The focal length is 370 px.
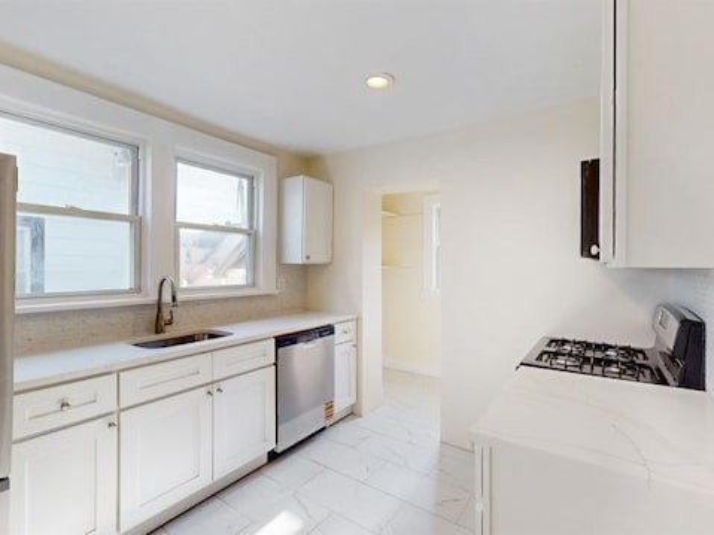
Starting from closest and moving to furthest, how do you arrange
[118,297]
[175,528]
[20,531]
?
[20,531], [175,528], [118,297]

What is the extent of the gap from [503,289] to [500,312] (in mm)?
158

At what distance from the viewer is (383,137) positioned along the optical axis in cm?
303

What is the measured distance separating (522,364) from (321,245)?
6.89ft

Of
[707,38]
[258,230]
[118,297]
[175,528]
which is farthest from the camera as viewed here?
[258,230]

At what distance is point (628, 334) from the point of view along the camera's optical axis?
2.15 meters

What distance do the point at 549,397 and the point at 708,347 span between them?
0.64 meters

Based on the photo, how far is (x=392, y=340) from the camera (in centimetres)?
479

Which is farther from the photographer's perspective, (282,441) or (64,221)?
(282,441)

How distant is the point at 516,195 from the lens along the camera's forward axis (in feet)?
8.26

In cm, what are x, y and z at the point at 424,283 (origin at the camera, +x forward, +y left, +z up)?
(448, -82, -20)

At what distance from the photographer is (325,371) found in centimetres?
299

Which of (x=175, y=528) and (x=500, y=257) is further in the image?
(x=500, y=257)

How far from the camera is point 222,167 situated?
298cm

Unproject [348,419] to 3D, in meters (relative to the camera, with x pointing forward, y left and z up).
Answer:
(3.29, 0.07, -1.34)

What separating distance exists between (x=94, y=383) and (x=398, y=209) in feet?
11.9

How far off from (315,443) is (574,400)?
2085 millimetres

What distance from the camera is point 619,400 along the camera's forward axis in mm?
1283

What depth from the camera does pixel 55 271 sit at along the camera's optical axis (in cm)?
209

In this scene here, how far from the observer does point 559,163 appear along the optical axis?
235 cm

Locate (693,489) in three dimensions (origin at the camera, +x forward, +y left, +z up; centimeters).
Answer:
(79, -74, -49)

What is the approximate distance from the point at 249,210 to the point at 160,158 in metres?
0.89

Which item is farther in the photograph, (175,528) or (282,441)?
(282,441)
